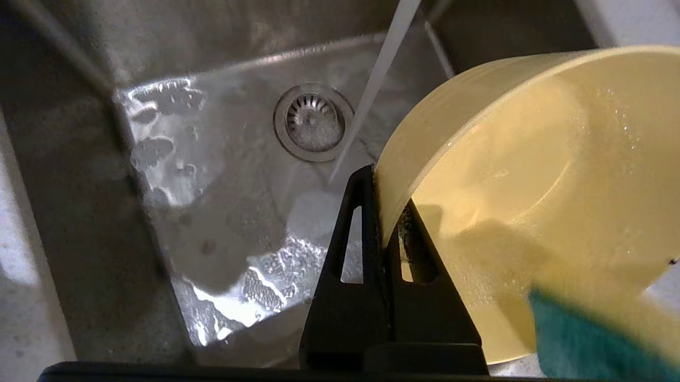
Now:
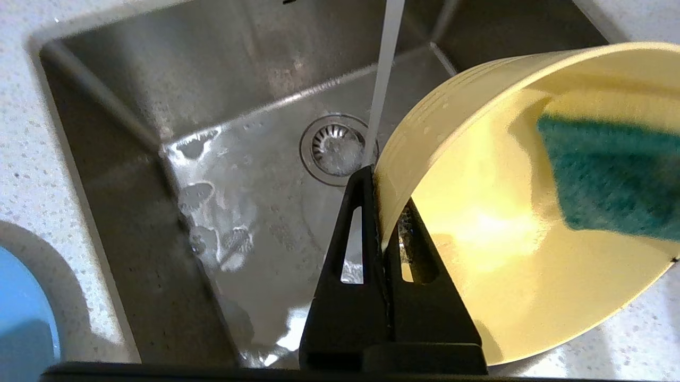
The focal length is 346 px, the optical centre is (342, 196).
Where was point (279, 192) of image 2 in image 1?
[246, 161]
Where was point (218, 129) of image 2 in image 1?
[183, 81]
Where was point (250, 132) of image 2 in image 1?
[220, 90]
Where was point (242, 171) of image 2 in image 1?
[207, 131]
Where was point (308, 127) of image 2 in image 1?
[285, 93]
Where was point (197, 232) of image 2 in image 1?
[152, 195]
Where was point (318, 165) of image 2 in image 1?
[291, 137]
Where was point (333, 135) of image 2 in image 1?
[311, 105]
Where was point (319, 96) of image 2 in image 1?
[300, 61]
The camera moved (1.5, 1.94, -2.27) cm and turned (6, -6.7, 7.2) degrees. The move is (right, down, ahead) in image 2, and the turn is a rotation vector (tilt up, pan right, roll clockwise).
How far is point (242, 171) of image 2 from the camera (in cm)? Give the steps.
Same point in image 1: (207, 131)
Lens distortion: small
Corrected for the turn = (207, 131) rotated by (-6, 6.7, -7.2) degrees = (249, 184)
Parallax in y = 184 - 171 = 13 px
Pixels from centre = 184 - 196 = -12 px
Depth = (focal length · move down - pixels from centre · move ahead) / parallax = (346 · 1.94 - (-12) · (-2.27)) / 13 = (671.24 - 27.24) / 13 = 644 / 13 = 49.5 cm
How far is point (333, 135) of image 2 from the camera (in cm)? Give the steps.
Same point in image 1: (311, 105)
Lens distortion: small
Corrected for the turn = (311, 105) rotated by (-6, 6.7, -7.2) degrees = (343, 145)
Parallax in x = 343 - 333 = 10 px
Pixels from centre = 343 - 342 = 1 px
Depth = (focal length · move right - pixels from centre · move ahead) / parallax = (346 · 1.5 - 1 · (-2.27)) / 10 = (519 - (-2.27)) / 10 = 521.27 / 10 = 52.1 cm
